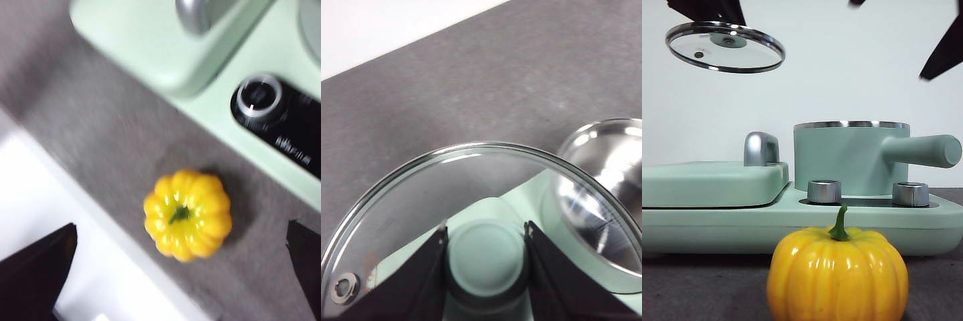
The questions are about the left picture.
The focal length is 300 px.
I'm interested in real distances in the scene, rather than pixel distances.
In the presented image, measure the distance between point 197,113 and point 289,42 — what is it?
3.75 inches

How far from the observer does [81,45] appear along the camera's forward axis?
410 millimetres

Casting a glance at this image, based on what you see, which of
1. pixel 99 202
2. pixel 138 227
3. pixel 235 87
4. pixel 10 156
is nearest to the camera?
pixel 235 87

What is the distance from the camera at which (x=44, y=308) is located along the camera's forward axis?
0.336ft

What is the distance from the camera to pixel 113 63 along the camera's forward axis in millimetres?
384

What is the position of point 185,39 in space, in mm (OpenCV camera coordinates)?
(20, -98, 244)

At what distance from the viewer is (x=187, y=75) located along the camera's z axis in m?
0.244

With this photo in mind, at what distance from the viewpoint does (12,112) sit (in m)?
0.440

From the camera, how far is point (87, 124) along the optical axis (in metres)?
0.383

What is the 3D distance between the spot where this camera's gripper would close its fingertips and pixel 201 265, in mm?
193

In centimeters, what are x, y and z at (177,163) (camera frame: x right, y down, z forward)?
(1.8, 0.3, 32.6)

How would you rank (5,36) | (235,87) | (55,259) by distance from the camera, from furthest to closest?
1. (5,36)
2. (235,87)
3. (55,259)

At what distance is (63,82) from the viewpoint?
1.348ft

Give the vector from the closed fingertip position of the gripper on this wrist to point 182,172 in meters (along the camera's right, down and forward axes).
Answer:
(0.011, -0.018, 0.158)

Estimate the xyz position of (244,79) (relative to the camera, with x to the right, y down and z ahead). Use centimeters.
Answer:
(7.1, -6.9, 25.3)

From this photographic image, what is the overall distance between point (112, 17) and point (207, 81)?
107 millimetres

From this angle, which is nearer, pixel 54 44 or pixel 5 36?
pixel 54 44

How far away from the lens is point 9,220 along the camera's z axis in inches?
15.96

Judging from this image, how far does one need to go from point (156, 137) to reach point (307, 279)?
10.01 inches

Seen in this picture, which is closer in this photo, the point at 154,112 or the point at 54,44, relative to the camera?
the point at 154,112

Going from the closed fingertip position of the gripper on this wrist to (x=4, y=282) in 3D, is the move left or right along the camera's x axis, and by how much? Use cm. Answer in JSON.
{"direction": "left", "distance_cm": 5.1}

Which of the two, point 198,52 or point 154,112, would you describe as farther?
point 154,112

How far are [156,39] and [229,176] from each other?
0.146 meters

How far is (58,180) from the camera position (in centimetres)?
38.6

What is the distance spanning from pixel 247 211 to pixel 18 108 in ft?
1.114

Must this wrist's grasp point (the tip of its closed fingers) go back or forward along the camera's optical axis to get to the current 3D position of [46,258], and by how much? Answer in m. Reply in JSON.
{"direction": "back", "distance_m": 0.021}

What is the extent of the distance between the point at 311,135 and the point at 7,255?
1.247 feet
